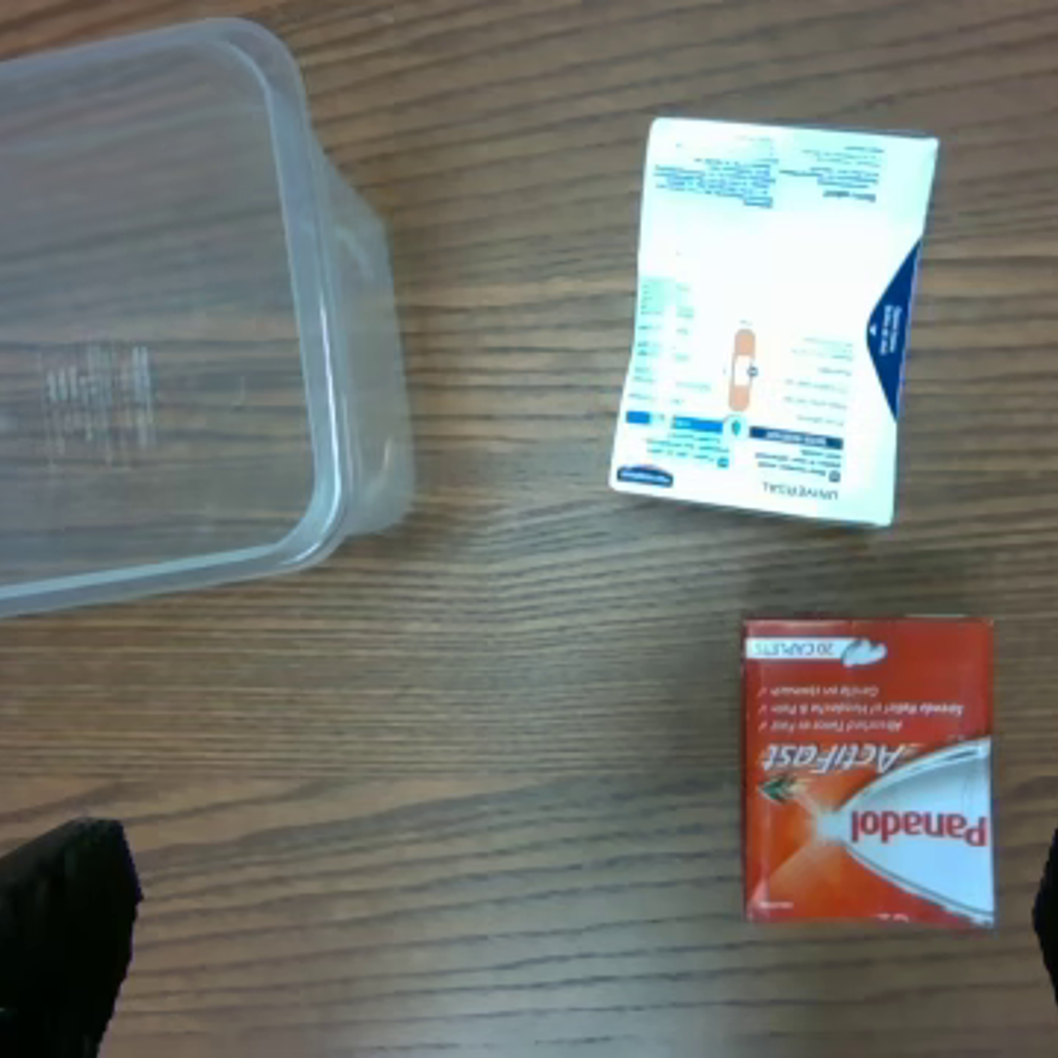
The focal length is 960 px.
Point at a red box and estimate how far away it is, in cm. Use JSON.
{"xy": [865, 689], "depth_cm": 27.2}
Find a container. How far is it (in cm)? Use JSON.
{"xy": [24, 336], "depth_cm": 33.8}
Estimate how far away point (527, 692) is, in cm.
31.5
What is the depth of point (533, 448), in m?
0.315
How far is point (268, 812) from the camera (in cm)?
32.8
